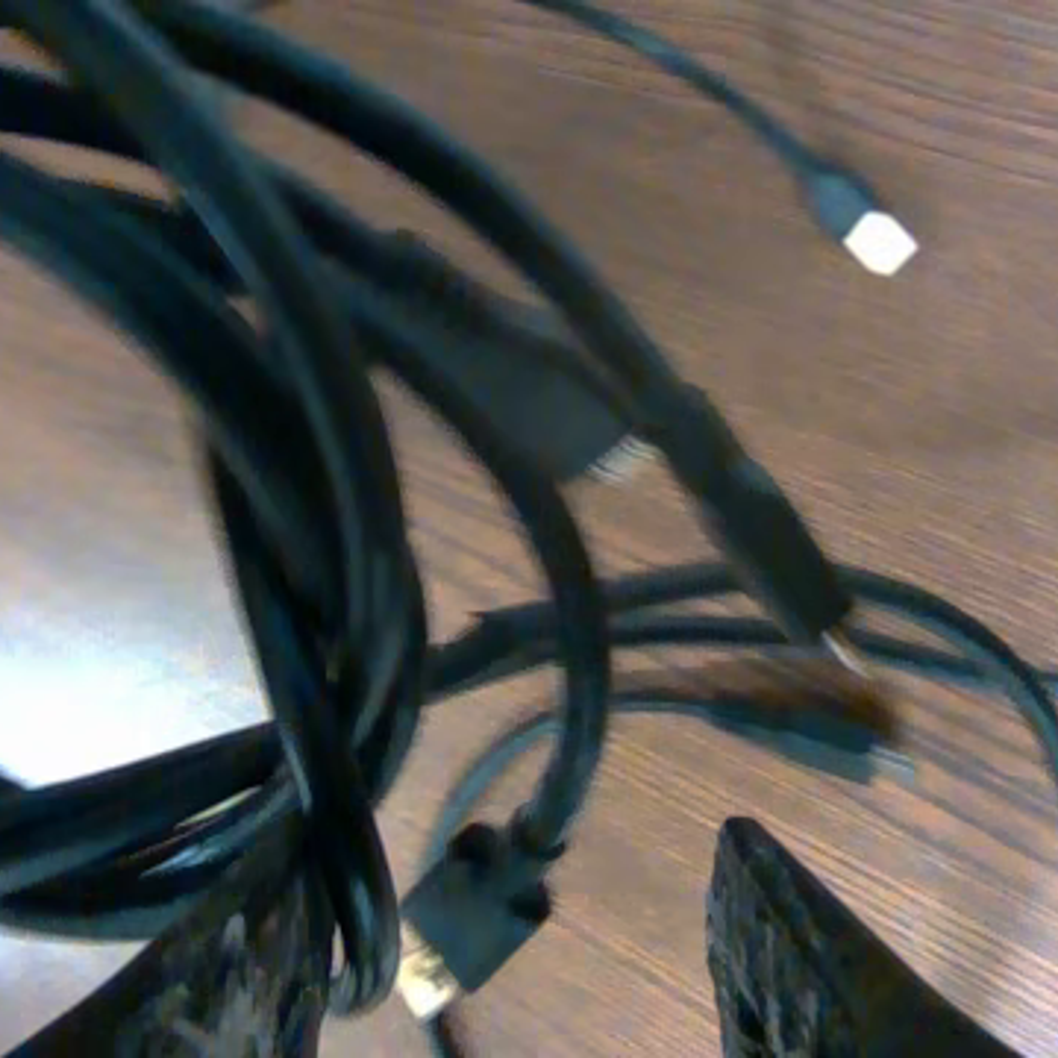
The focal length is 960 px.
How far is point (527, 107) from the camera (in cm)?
30.9
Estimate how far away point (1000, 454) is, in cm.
24.5
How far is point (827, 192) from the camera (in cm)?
27.0
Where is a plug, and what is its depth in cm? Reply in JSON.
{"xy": [874, 236], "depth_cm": 26.2}
